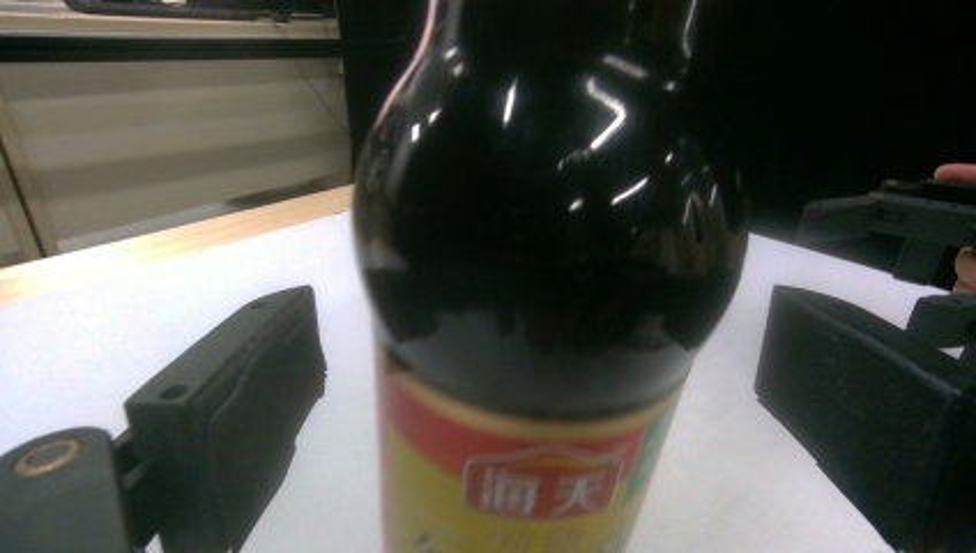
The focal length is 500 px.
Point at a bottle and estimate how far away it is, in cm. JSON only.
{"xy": [546, 222], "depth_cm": 5.9}
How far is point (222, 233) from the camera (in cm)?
44.9
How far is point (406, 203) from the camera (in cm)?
6.4
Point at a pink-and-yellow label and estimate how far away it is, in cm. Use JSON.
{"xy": [509, 485], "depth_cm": 8.0}
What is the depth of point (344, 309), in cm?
32.7
